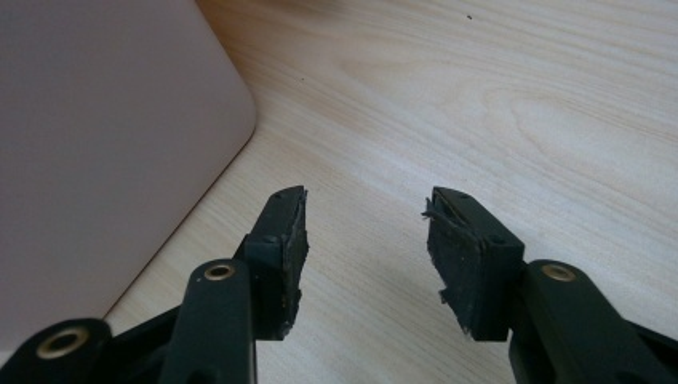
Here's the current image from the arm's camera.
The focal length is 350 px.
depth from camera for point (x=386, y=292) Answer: 142 mm.
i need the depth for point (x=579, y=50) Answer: 166 mm.
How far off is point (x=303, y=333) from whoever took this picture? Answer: 141 mm.
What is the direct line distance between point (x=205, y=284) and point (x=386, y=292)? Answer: 92 mm.
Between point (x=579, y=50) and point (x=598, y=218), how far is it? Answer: 85 mm.
